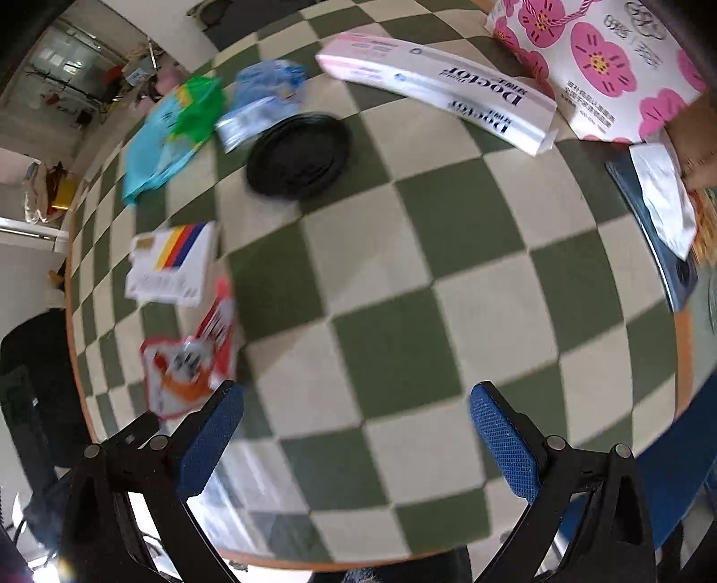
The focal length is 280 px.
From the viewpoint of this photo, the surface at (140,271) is 248 millimetres away.
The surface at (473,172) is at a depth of 178 millimetres.
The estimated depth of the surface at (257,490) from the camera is 210 millimetres.
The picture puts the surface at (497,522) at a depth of 160 millimetres.
